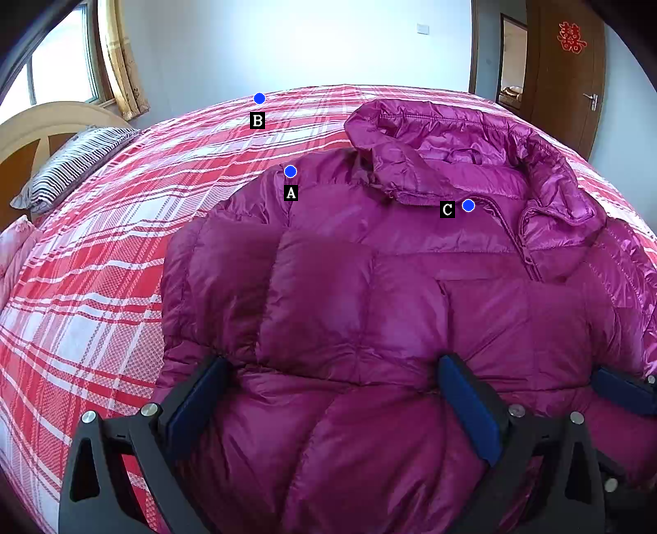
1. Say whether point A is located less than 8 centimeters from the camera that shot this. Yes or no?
no
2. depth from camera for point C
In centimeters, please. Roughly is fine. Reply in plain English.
Looks like 14 centimeters.
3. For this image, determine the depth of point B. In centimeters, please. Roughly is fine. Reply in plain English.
67 centimeters from the camera.
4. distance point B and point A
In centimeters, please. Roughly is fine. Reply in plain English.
Just about 78 centimeters.
